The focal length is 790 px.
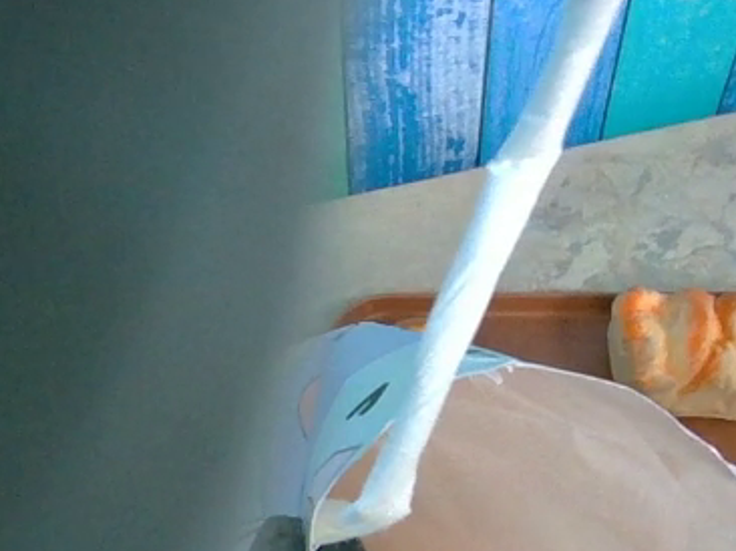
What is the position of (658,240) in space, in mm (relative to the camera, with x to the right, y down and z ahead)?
(177, -21, 496)

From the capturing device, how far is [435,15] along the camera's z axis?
0.48m

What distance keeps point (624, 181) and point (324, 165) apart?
0.20 m

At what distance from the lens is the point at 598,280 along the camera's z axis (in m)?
0.47

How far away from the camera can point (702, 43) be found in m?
0.56

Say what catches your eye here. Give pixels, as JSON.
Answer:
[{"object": "cord handle", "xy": [539, 103]}]

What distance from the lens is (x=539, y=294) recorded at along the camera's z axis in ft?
1.48

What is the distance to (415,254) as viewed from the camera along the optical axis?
0.49 metres

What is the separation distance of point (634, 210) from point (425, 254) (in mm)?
140

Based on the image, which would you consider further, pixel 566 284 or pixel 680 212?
pixel 680 212

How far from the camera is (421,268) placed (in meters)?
0.48

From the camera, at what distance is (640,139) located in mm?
566

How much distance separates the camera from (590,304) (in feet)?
1.48

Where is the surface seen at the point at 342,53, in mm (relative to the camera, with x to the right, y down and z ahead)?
(-16, -134, 475)

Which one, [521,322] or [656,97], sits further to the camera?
[656,97]

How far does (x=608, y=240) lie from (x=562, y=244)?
0.093 ft

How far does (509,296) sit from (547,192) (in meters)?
0.11

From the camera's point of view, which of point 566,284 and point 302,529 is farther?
point 566,284
